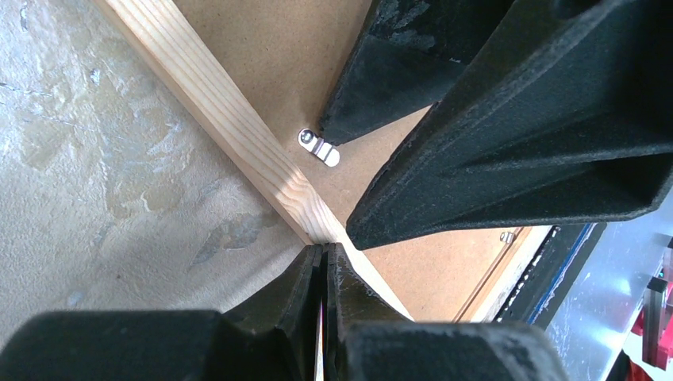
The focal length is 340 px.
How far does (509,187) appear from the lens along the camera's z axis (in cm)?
9.2

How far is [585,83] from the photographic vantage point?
0.069 meters

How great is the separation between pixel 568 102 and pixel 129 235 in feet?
0.447

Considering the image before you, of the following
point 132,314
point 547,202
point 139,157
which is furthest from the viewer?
point 139,157

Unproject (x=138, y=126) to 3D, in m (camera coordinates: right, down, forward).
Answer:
(-0.068, -0.022, 0.113)

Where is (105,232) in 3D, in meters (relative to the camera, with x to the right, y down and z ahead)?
(-0.080, 0.013, 0.115)

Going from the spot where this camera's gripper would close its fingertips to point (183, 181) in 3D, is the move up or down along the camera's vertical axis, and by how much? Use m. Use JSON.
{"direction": "up", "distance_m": 0.030}

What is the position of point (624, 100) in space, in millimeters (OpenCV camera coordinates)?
(62, -20, 74)

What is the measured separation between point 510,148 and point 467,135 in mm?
13

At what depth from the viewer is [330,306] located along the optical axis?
8.2 cm

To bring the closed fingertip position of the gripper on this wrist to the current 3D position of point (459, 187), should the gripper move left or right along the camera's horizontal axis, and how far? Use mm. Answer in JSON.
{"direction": "right", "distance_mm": 38}

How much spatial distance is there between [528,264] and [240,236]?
303mm

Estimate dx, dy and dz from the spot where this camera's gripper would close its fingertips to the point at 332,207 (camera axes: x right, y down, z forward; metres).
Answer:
(0.003, -0.019, 0.011)

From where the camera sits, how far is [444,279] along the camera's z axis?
229 millimetres

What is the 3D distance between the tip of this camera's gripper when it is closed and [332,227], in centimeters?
1.1

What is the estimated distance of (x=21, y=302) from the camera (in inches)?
4.16

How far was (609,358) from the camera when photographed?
0.627 meters

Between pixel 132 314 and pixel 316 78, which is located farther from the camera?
pixel 316 78

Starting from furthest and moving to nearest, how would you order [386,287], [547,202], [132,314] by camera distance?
1. [386,287]
2. [547,202]
3. [132,314]

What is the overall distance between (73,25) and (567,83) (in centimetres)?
12.9

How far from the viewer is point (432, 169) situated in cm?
8.2

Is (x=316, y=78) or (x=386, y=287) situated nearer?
(x=316, y=78)

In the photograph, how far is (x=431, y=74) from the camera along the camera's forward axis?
0.414ft

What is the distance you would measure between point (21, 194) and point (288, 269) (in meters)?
0.082

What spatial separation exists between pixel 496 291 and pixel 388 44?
0.219m

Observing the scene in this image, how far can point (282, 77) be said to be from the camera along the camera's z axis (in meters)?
0.129

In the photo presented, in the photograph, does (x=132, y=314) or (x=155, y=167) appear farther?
(x=155, y=167)
